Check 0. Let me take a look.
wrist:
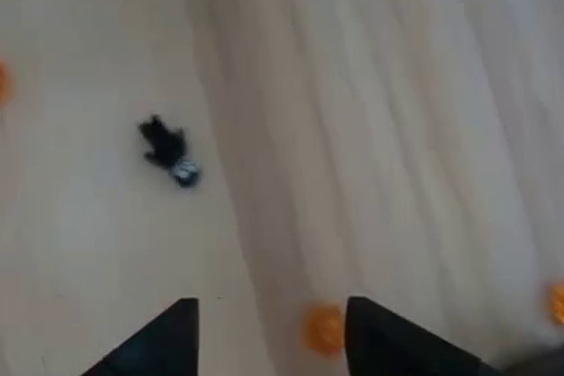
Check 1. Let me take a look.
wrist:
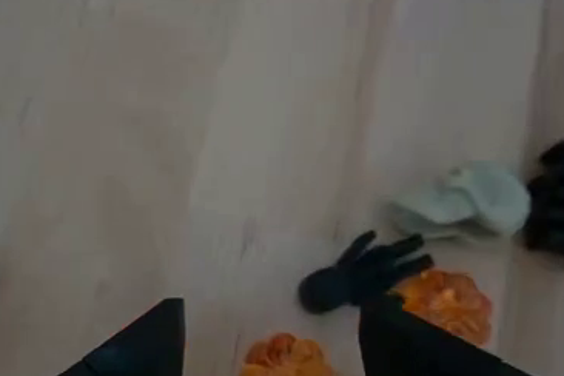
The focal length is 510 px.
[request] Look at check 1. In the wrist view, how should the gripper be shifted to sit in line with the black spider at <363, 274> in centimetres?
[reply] 2.6 cm to the right, then 0.1 cm up
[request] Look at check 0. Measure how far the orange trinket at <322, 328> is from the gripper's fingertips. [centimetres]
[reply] 13.2 cm
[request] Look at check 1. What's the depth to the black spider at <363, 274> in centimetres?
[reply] 12.8 cm
